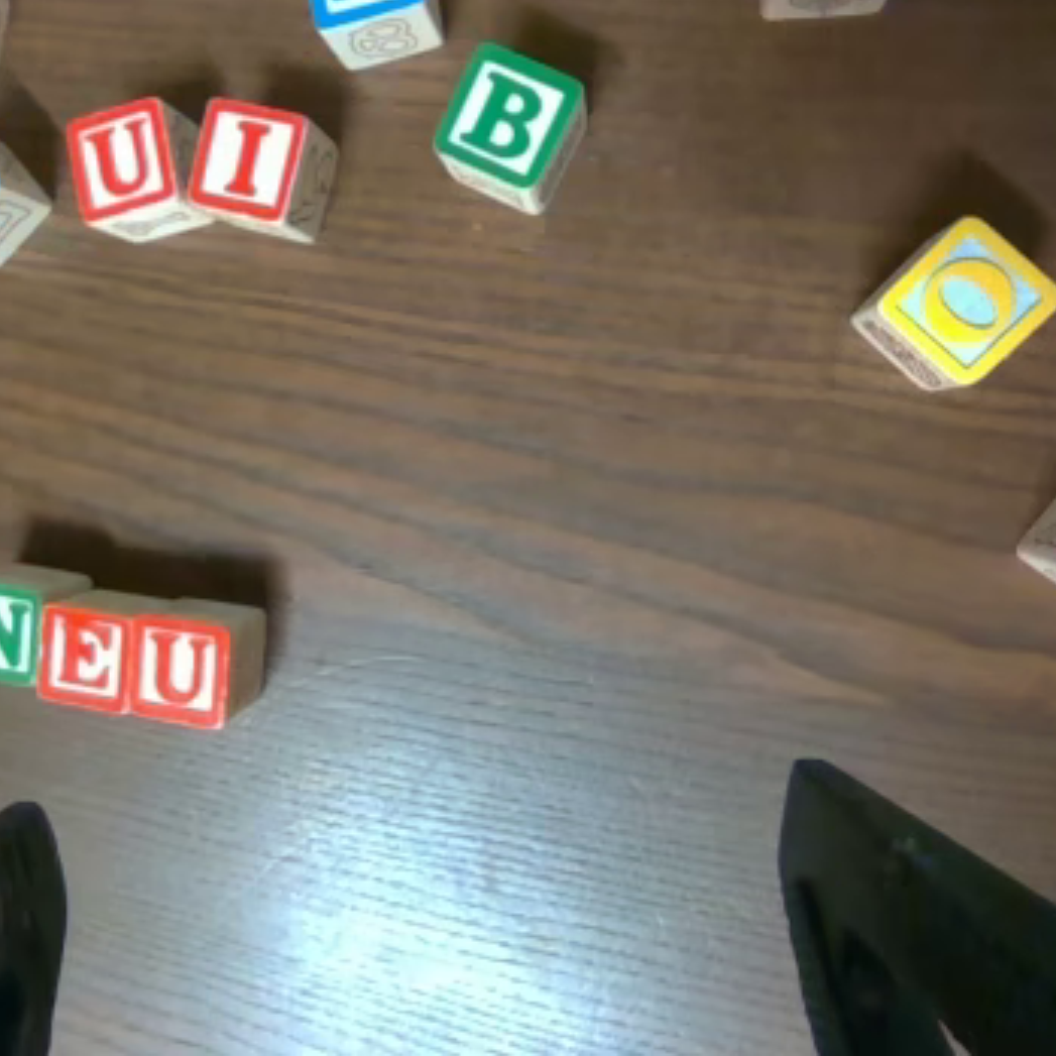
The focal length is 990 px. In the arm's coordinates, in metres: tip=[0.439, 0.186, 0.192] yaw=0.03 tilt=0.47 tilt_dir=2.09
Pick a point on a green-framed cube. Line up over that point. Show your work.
Green-framed cube: at (7, 597)
Spot straight below the gripper: (550, 616)
Error right in the image ≈ -0.159 m
Error up in the image ≈ 0.004 m
Image right, in the arm's axes = (cos(yaw), sin(yaw)) = (cos(0.03), sin(0.03)) = (1.000, 0.030)
Image up, in the arm's axes = (-sin(yaw), cos(yaw)) = (-0.030, 1.000)
Move = error right * image right + error up * image up = -0.159 * (1.000, 0.030) + 0.004 * (-0.030, 1.000) = (-0.159, -0.001) m
Target = tip + move = (0.439, 0.186) + (-0.159, -0.001) = (0.280, 0.185) m
Length of the move = sqrt((-0.159)^2 + (-0.001)^2) = 0.159 m
Lined up already (within 0.02 m)? 0.159 >= 0.02, so no
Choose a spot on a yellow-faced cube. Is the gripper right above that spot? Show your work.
Yellow-faced cube: at (966, 301)
Spot straight below the gripper: (550, 616)
Error right in the image ≈ 0.099 m
Error up in the image ≈ 0.081 m
Image right, in the arm's axes = (cos(yaw), sin(yaw)) = (cos(0.03), sin(0.03)) = (1.000, 0.030)
Image up, in the arm's axes = (-sin(yaw), cos(yaw)) = (-0.030, 1.000)
Move = error right * image right + error up * image up = 0.099 * (1.000, 0.030) + 0.081 * (-0.030, 1.000) = (0.097, 0.084) m
Target = tip + move = (0.439, 0.186) + (0.097, 0.084) = (0.536, 0.270) m
Length of the move = sqrt(0.097^2 + 0.084^2) = 0.128 m
Lined up (within 0.02 m)? 0.128 >= 0.02, so no
